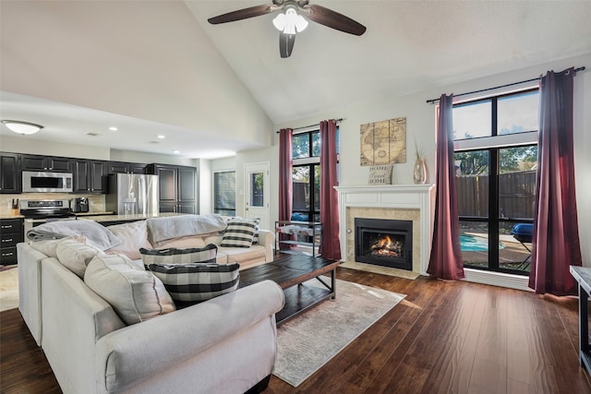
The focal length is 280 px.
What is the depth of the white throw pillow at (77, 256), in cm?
170.8
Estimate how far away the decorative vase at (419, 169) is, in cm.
409.8
